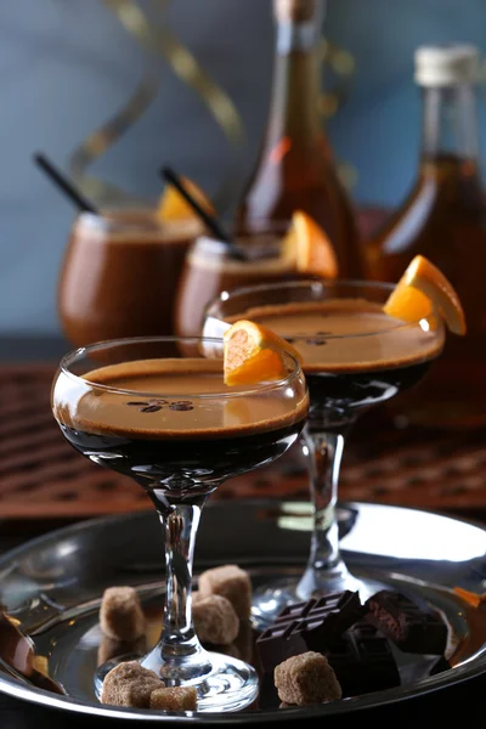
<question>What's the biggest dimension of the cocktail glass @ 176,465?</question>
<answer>roughly 14.0cm</answer>
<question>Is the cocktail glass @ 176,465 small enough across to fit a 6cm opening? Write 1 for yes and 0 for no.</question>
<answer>0</answer>
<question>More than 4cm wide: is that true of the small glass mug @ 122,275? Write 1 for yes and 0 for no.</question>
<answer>1</answer>
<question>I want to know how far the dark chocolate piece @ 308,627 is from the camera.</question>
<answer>roughly 77.6cm</answer>
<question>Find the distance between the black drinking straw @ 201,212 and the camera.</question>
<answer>roughly 101.3cm</answer>
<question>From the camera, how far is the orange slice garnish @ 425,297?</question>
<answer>roughly 84.3cm</answer>
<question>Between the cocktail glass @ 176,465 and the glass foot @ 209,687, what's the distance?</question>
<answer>roughly 9.1cm</answer>
